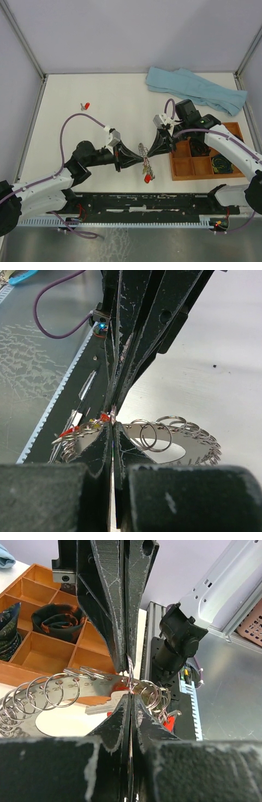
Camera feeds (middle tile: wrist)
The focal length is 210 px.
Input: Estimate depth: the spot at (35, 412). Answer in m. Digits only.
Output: 0.417
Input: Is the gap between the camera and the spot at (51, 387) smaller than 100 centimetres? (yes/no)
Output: Yes
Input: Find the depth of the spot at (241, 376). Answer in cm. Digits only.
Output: 40.2
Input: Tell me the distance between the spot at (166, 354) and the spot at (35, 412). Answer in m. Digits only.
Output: 0.294
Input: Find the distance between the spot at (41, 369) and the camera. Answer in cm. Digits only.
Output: 46.8
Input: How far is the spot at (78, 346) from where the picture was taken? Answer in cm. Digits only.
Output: 48.7
